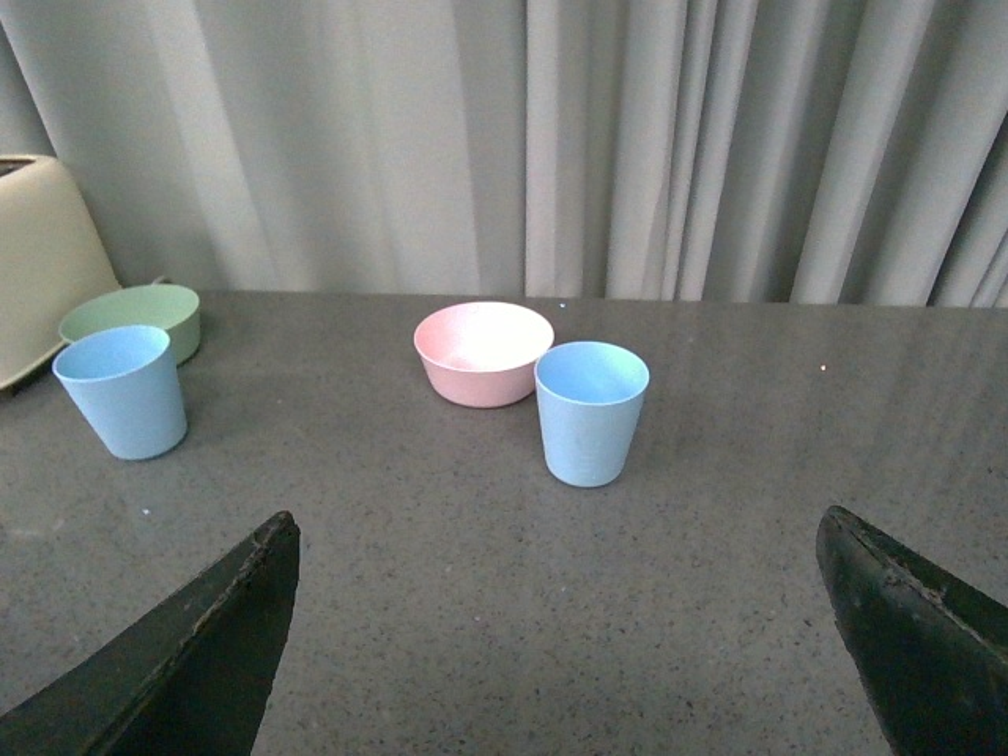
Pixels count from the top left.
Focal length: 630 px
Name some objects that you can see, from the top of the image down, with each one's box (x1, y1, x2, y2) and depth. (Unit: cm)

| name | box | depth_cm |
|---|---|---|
| white curtain | [0, 0, 1008, 306] | 59.6 |
| beige toaster | [0, 156, 120, 389] | 60.5 |
| green bowl | [58, 284, 200, 364] | 64.5 |
| pink bowl | [414, 302, 554, 408] | 60.0 |
| light blue cup | [54, 324, 187, 460] | 43.8 |
| light blue cup | [536, 342, 649, 487] | 47.0 |

